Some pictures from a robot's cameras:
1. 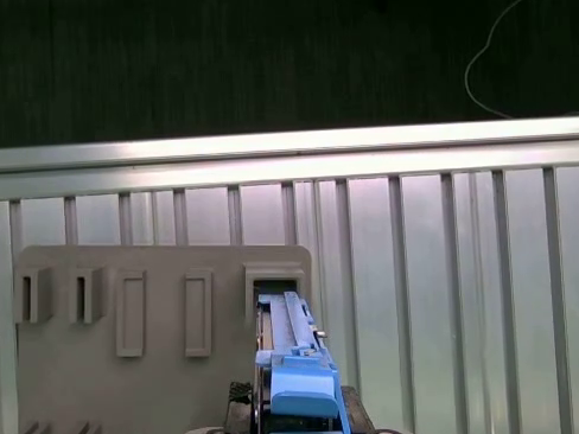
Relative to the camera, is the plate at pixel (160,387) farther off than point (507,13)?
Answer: no
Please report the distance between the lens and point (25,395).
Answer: 32.5cm
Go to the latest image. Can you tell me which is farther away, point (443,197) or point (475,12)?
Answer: point (475,12)
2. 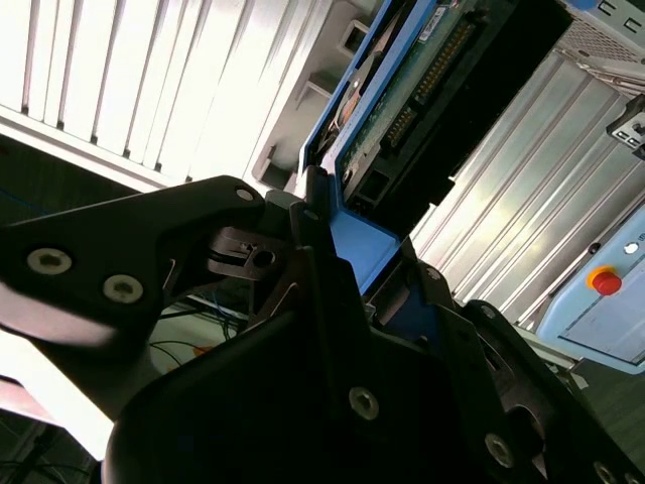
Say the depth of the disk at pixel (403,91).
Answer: 12.3cm
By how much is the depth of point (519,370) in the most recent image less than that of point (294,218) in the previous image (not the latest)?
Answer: 24.2cm
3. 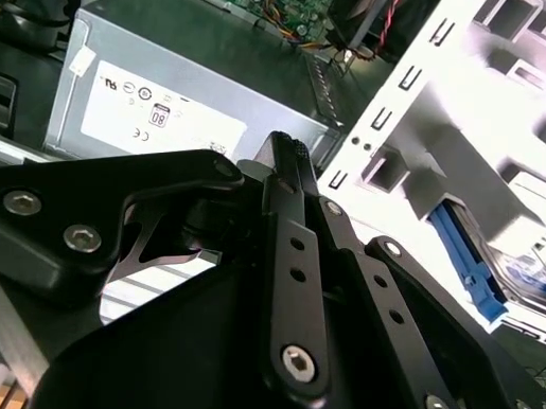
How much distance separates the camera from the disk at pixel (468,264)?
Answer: 32.7cm
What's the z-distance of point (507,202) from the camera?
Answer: 27.9cm
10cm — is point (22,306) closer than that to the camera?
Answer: yes
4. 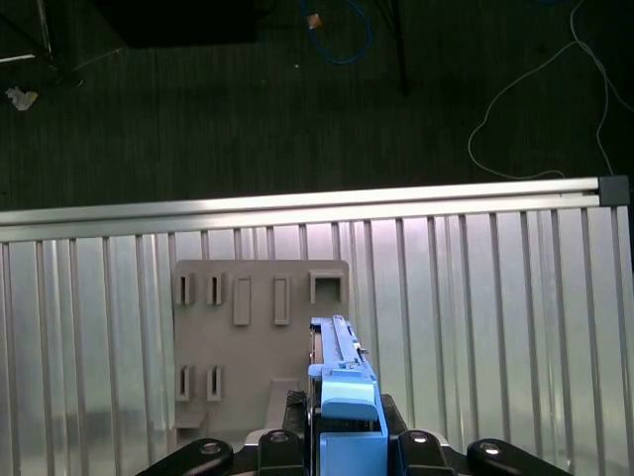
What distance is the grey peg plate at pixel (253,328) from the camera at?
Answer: 46.5cm
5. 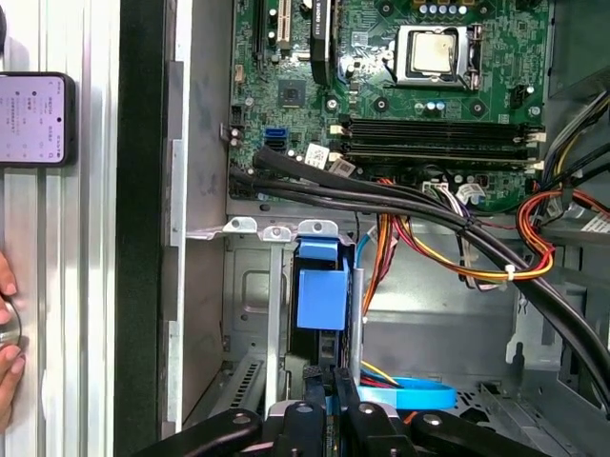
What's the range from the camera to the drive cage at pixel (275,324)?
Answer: 17.1cm
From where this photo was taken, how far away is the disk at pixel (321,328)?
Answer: 16.6cm
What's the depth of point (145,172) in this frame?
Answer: 15.0cm
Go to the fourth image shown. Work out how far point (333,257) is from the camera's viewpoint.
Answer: 48.0cm
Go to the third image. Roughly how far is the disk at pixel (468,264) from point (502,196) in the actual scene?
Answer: 6.5cm
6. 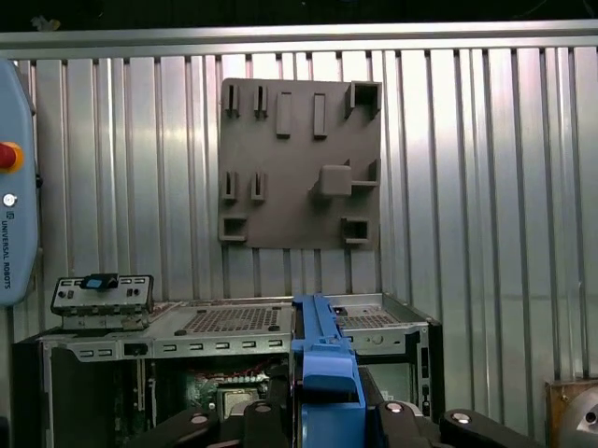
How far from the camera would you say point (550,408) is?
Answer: 48.3cm
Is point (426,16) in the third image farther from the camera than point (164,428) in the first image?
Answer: no
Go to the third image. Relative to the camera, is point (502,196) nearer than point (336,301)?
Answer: no
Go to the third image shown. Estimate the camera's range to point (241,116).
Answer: 21.0cm
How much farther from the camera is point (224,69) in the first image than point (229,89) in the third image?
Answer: 95.0cm
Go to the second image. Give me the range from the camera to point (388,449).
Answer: 6.4cm
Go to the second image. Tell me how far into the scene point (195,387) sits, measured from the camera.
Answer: 6.3cm
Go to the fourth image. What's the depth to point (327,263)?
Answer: 47.3cm
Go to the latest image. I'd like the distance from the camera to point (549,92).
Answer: 49.7cm
